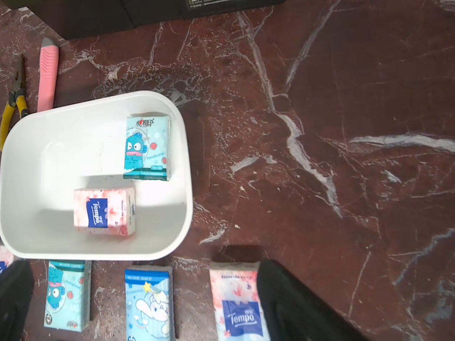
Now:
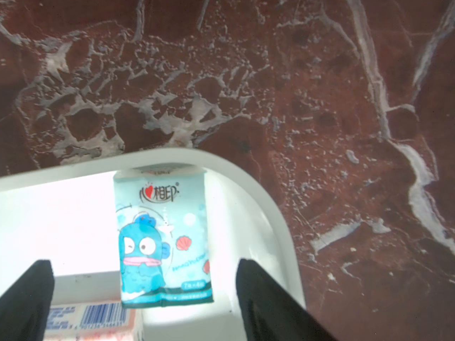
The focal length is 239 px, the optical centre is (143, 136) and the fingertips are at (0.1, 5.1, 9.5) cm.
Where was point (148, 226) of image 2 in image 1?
[138, 137]
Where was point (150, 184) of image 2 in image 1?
[141, 119]
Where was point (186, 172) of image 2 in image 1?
[158, 115]
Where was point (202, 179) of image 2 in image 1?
[165, 119]
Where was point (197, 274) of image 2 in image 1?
[158, 162]
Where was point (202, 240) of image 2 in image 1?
[162, 146]
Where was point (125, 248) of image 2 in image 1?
[127, 147]
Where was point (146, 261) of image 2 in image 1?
[136, 153]
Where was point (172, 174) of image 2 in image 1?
[152, 116]
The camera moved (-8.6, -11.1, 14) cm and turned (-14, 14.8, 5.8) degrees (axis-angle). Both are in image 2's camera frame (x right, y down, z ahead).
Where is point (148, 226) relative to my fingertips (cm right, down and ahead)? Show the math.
Match in image 1: (138, 137)
Lens distortion: small
Corrected for the turn = (138, 137) rotated by (14, -14.8, -5.8) degrees = (70, 80)
Disparity in y = 80 - 226 = -146 px
Pixels from centre = 80 - 136 = -56 px
Depth = (focal length × move down - pixels from centre × move ahead) / disparity = (239 × (-11.1) - (-56) × 14) / (-146) = (-2652.9 - (-784)) / (-146) = -1868.9 / (-146) = 12.8 cm
Right of the camera ≈ 0.3 cm
Down from the camera ≈ 4.5 cm
From the fingertips = (right, down, depth) - fingertips = (0.3, 4.5, 12.8) - (0.1, 5.1, 9.5) = (0.2, -0.6, 3.3) cm
If I closed now, would that point be between the fingertips? no
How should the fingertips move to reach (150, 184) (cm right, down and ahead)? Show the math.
Match in image 1: (141, 119)
Lens distortion: small
Corrected for the turn = (141, 119) rotated by (14, -14.8, -5.8) degrees = (71, 60)
Disparity in y = 60 - 184 = -124 px
Pixels from centre = 60 - 136 = -76 px
Depth = (focal length × move down - pixels from centre × move ahead) / disparity = (239 × (-11.1) - (-76) × 14) / (-124) = (-2652.9 - (-1064)) / (-124) = -1588.9 / (-124) = 12.8 cm
Right of the camera ≈ 0.4 cm
Down from the camera ≈ 2.4 cm
From the fingertips = (right, down, depth) - fingertips = (0.4, 2.4, 12.8) - (0.1, 5.1, 9.5) = (0.3, -2.7, 3.3) cm
If I closed now, would that point be between the fingertips? no
